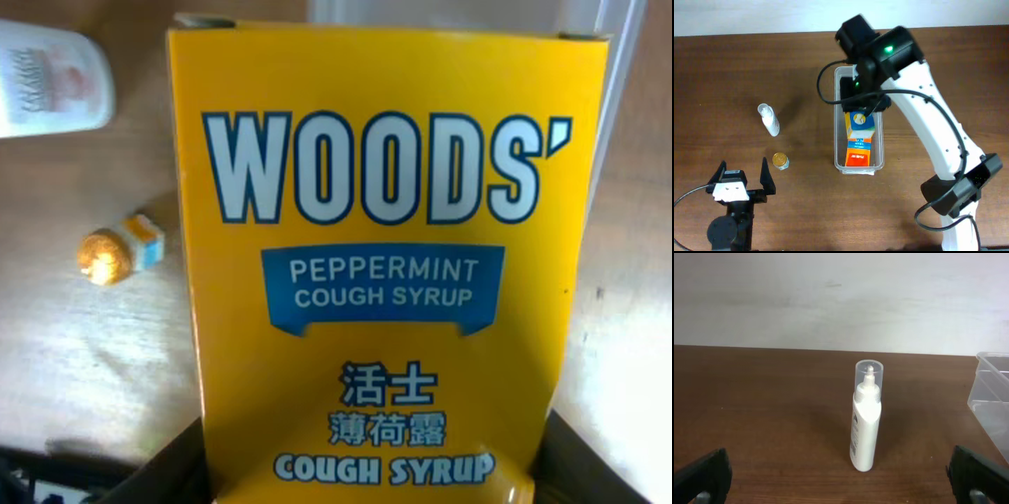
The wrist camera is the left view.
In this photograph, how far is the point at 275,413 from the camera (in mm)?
66

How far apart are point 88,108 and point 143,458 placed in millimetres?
334

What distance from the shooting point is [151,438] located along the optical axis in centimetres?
44.4

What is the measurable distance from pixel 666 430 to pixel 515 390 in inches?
14.38

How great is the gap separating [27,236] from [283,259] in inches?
16.67

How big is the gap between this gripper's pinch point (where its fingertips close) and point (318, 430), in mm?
31

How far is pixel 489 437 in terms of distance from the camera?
6.5 cm

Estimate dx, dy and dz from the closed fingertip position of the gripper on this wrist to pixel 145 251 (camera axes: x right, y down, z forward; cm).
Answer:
(-14.4, -3.5, 24.5)

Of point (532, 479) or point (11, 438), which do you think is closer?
point (532, 479)

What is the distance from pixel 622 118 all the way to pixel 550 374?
0.891 feet

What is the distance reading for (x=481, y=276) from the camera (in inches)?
2.38

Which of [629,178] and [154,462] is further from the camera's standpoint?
[629,178]

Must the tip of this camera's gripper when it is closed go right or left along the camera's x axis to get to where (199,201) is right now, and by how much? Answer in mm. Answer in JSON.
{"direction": "left", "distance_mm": 21}

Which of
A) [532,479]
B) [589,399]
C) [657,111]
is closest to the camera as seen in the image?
[532,479]

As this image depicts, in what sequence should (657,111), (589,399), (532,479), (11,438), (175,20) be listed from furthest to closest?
(11,438) → (589,399) → (175,20) → (657,111) → (532,479)

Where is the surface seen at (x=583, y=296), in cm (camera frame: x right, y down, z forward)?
(17.3, 3.1, 31.0)

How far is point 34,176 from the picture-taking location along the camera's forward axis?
0.38 m

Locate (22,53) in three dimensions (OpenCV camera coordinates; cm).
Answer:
(-17.8, -11.3, 26.3)

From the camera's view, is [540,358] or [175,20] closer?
[540,358]

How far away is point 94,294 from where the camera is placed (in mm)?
401

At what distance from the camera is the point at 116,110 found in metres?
0.34

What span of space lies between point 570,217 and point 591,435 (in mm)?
361

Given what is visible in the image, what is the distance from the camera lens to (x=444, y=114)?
0.183 feet

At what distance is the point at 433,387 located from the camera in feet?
0.21

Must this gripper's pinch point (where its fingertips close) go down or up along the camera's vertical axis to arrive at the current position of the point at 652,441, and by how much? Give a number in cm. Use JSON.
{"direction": "down", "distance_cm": 11.0}

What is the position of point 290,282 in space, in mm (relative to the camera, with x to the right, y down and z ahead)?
(-6, 4, 61)
